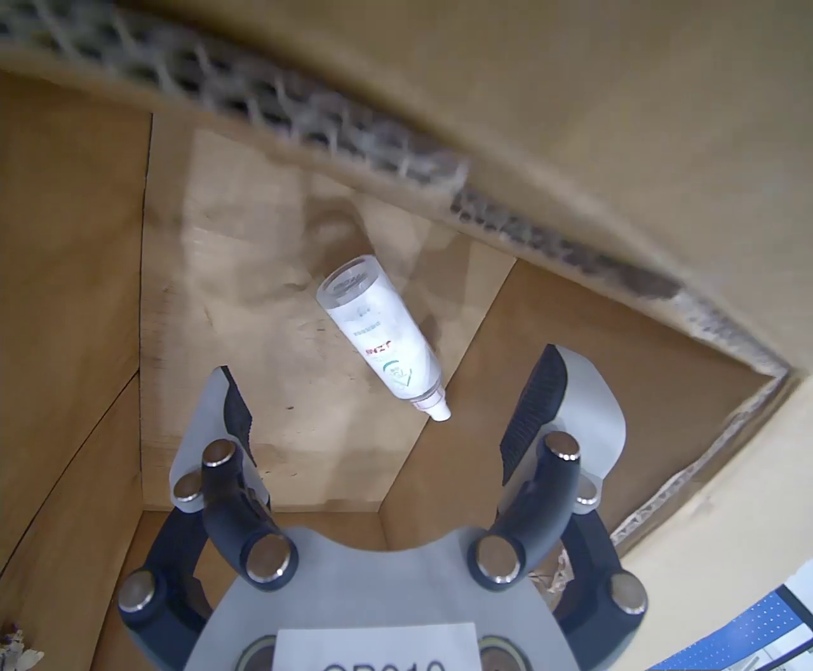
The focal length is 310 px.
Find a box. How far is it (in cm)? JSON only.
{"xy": [76, 286], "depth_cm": 11.1}
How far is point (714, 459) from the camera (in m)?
0.105
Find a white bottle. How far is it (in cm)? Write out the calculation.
Location: (381, 330)
Edges: (365, 361), (418, 327)
Size in the image = sqrt((418 - 365)^2 + (361 - 327)^2) = 63 px
Actual size: about 3.8 cm
Depth = focal length * actual size / size in the image = 310 * 3.8 / 63 = 18.7 cm
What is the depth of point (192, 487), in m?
0.079
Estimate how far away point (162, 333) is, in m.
0.186
